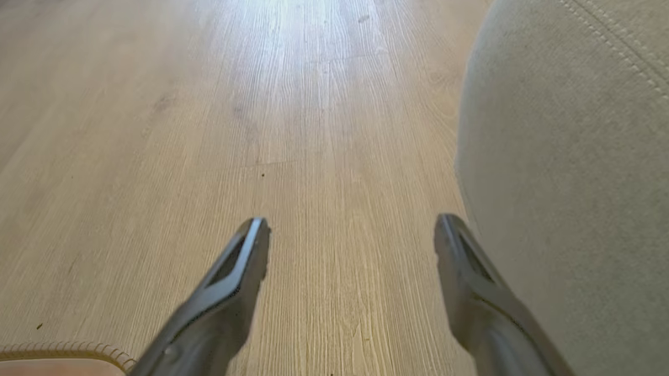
Question: Which of these two is further from the camera: the spot at column 7, row 3, the spot at column 626, row 362?
Answer: Looks like the spot at column 7, row 3.

Question: I'd like to know how much farther the spot at column 423, row 198 is than the spot at column 538, row 174 from where the camera is.
Answer: Something like 34.6 cm.

Question: Work out how far the spot at column 368, row 192 is from the spot at column 626, row 362.
Answer: About 44.9 cm apart.

Question: In this image, which is closer: the spot at column 368, row 192 or the spot at column 63, row 99?
Answer: The nearer one is the spot at column 368, row 192.

